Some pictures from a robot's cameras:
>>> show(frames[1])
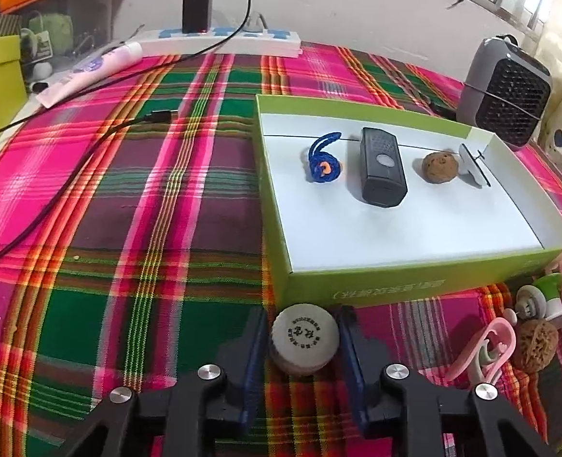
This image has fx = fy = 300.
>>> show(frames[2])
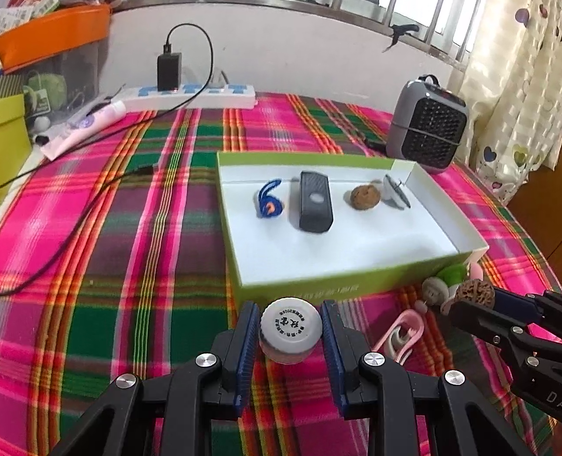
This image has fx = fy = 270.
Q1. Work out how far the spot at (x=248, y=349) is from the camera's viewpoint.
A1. About 8.4 cm

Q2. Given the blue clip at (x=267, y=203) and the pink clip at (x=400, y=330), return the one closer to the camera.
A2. The pink clip

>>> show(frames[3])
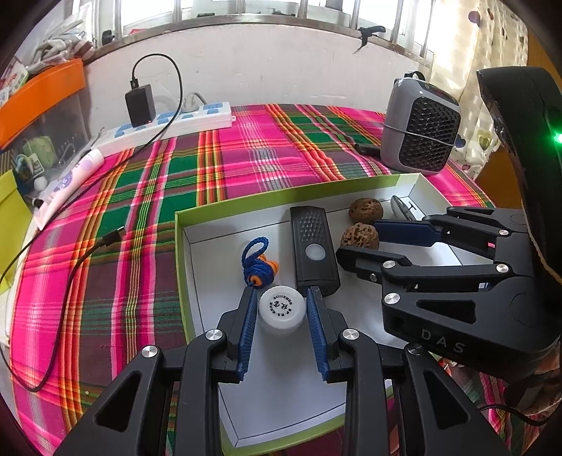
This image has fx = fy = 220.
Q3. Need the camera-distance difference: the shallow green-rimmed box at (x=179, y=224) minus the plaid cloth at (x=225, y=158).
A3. About -10.7 cm

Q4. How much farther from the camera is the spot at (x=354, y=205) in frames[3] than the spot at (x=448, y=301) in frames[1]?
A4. 3.0 cm

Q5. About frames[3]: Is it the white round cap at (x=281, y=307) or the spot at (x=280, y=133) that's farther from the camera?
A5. The spot at (x=280, y=133)

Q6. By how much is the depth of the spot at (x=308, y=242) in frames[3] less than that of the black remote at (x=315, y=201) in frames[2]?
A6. 8.5 cm

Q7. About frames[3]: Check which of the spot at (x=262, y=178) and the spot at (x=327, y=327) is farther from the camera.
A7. The spot at (x=262, y=178)

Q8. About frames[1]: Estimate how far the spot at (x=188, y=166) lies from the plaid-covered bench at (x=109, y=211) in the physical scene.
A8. About 6.1 cm

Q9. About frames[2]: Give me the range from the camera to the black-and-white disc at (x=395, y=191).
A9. About 26.3 cm

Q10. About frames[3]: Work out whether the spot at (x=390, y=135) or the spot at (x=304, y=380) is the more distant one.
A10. The spot at (x=390, y=135)

